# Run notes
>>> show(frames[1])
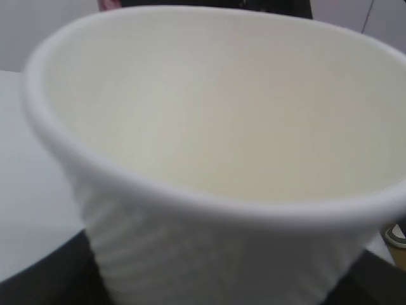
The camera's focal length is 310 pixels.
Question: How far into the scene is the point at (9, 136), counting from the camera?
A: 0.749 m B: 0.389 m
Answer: B: 0.389 m

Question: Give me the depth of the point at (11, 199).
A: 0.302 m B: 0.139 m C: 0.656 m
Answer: A: 0.302 m

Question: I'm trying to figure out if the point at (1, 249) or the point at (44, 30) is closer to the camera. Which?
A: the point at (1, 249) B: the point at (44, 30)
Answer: A: the point at (1, 249)

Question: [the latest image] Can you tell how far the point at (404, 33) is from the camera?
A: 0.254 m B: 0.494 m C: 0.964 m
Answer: C: 0.964 m

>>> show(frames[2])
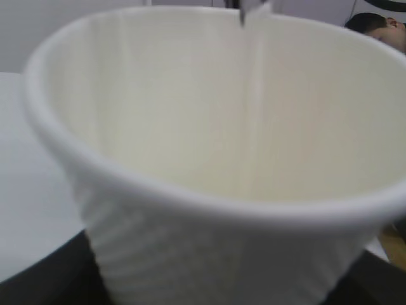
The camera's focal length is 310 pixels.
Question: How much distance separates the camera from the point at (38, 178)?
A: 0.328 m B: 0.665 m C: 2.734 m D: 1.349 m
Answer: A: 0.328 m

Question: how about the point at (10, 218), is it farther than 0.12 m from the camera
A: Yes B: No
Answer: A: Yes

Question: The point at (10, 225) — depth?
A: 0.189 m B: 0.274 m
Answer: B: 0.274 m

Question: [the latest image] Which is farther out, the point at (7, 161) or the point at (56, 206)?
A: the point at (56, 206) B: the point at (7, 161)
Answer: B: the point at (7, 161)

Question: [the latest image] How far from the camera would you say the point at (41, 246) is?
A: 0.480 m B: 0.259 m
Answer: B: 0.259 m

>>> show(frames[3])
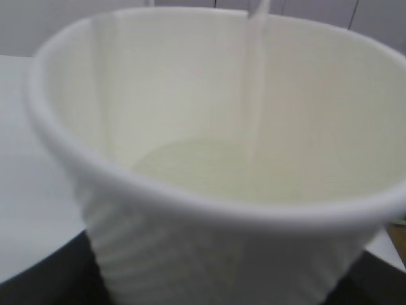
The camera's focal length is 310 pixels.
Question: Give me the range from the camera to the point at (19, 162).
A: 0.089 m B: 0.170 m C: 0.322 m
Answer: C: 0.322 m

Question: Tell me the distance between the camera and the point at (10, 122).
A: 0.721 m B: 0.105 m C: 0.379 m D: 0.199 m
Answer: C: 0.379 m

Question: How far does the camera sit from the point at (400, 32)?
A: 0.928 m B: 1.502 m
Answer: A: 0.928 m

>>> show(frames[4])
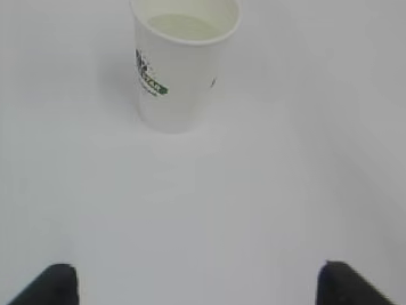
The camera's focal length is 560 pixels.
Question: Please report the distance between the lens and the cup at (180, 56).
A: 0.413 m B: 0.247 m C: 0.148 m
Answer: A: 0.413 m

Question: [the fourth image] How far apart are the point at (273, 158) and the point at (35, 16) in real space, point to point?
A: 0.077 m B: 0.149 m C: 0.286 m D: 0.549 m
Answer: C: 0.286 m

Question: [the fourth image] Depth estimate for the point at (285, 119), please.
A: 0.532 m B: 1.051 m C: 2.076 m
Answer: A: 0.532 m

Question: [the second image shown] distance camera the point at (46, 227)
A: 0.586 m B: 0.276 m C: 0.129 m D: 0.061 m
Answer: B: 0.276 m

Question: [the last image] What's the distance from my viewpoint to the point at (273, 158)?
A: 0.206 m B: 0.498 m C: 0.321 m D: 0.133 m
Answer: B: 0.498 m

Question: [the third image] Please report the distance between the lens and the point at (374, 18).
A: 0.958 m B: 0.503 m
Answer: A: 0.958 m

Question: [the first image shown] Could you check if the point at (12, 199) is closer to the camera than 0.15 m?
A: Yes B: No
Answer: B: No

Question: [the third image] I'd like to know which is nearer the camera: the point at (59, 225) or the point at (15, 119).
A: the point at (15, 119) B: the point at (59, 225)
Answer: B: the point at (59, 225)

